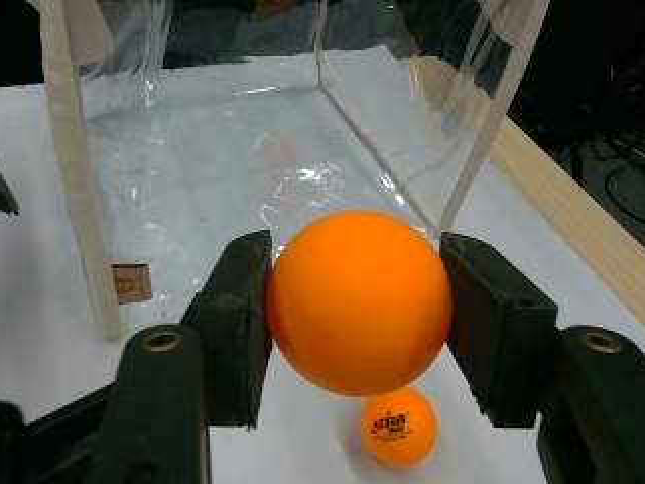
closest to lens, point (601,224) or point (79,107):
point (79,107)
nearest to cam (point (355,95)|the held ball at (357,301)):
held ball at (357,301)
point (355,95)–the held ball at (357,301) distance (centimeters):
40.0
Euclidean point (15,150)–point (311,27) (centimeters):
28.5
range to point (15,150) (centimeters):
32.7
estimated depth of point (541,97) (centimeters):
149.1
